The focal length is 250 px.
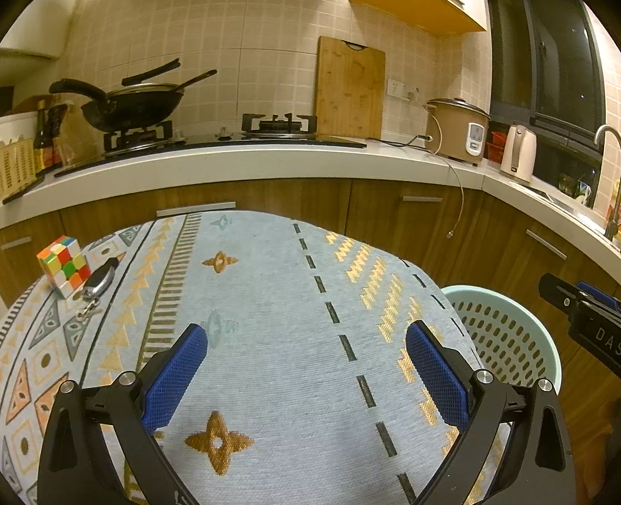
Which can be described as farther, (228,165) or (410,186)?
(410,186)

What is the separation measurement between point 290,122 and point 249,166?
0.280 meters

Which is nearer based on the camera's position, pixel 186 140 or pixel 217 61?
pixel 186 140

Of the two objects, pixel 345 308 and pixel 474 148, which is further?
pixel 474 148

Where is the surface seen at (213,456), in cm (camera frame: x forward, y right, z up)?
(10.5, -5.9, -12.4)

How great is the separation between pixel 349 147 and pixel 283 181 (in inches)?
7.42

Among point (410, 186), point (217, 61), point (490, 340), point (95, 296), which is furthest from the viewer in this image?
point (217, 61)

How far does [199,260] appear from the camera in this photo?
0.280 meters

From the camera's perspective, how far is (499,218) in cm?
56.5

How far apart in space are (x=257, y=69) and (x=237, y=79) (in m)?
0.085

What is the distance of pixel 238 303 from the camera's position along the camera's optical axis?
0.224 meters

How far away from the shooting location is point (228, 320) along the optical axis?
0.670 ft

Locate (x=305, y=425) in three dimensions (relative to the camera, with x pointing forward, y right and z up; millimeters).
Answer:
(131, -3, -109)

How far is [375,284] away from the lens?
25.9cm

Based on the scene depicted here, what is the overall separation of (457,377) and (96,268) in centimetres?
38.6

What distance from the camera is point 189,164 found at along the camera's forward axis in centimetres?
34.4

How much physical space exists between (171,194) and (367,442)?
424mm

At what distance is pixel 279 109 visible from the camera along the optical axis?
0.859m

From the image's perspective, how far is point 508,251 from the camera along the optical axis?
0.544 metres

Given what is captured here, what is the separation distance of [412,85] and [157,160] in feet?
3.870

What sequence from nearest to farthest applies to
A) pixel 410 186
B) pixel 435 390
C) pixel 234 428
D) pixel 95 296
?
pixel 435 390 < pixel 234 428 < pixel 95 296 < pixel 410 186

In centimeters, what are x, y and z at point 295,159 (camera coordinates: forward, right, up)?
(40.4, -2.5, 15.8)

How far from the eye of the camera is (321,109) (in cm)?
88.0
